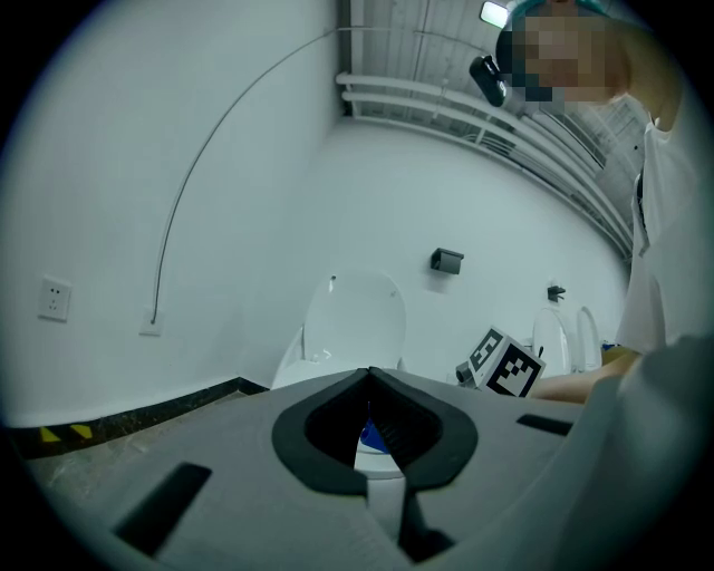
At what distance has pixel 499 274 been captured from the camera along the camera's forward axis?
3.273 ft

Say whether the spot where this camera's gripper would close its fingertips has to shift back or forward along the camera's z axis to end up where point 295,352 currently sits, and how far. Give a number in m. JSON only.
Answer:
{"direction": "forward", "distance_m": 0.380}

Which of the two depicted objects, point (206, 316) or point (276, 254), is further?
point (276, 254)

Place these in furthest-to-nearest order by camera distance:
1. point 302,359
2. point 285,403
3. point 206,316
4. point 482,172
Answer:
1. point 482,172
2. point 206,316
3. point 302,359
4. point 285,403

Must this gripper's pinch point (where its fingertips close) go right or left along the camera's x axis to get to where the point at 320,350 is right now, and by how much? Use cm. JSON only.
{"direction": "left", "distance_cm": 14.1}

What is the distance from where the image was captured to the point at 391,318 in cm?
63.4

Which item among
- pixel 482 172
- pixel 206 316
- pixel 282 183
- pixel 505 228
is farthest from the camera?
pixel 482 172

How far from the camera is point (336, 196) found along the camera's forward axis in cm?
111.6

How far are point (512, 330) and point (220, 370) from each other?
1.82 meters

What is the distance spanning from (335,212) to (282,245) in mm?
415

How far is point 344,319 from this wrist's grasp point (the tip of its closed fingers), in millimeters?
499

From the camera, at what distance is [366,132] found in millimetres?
1329

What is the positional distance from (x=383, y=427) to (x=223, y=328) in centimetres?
95.4

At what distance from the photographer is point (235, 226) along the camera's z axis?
0.68 metres

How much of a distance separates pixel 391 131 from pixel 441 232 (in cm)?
126.5

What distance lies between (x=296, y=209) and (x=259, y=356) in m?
1.00

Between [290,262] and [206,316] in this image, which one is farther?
[290,262]

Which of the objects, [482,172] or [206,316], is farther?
[482,172]

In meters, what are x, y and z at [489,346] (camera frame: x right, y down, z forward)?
(0.154, 0.074, 0.167)

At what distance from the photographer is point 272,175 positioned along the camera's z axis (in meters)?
0.82

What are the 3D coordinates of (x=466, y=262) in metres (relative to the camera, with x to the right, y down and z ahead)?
(0.707, -0.148, 1.011)

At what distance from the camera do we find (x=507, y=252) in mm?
1039

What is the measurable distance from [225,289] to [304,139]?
1.16 m

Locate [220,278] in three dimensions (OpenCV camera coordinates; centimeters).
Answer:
(-65.2, -3.1, 65.2)

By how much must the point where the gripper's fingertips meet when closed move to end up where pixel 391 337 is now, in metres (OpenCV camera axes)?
(0.105, 0.142, 0.494)

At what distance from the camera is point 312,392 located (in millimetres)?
76

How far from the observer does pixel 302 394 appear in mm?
73
